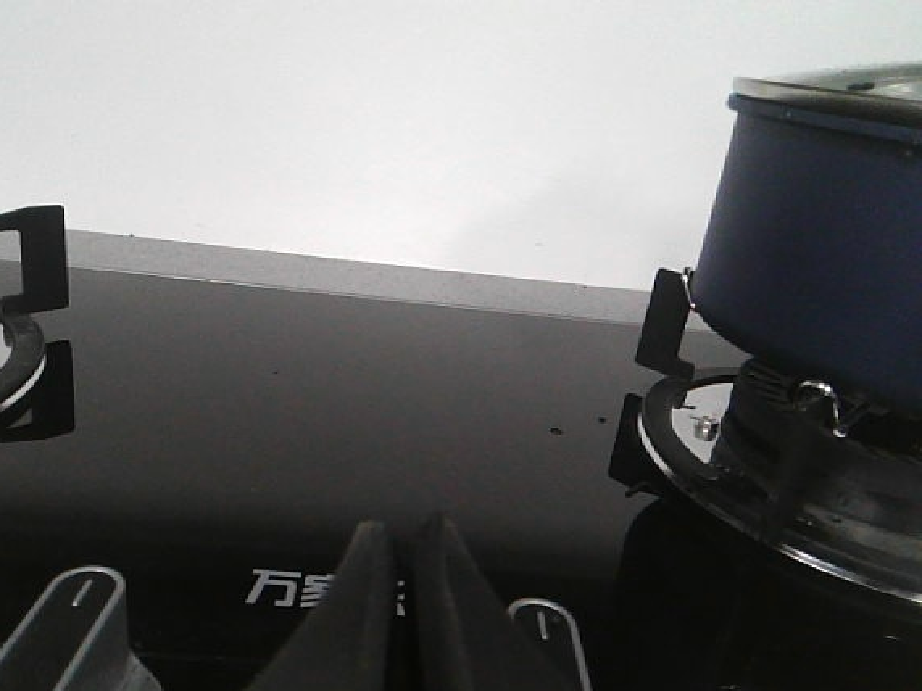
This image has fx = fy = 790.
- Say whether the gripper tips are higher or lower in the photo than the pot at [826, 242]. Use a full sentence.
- The gripper tips are lower in the photo.
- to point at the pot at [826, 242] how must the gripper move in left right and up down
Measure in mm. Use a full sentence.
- In the plane normal to the approach direction, the tool must move to align with the pot at [826, 242] by 135 millimetres to the right and 16 millimetres up.
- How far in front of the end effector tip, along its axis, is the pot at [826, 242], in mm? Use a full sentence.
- In the pointing direction, the distance still to close between the jaws and the pot at [826, 242] is 152 millimetres.
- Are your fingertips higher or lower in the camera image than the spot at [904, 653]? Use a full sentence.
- In the camera image, the fingertips appear higher than the spot at [904, 653].
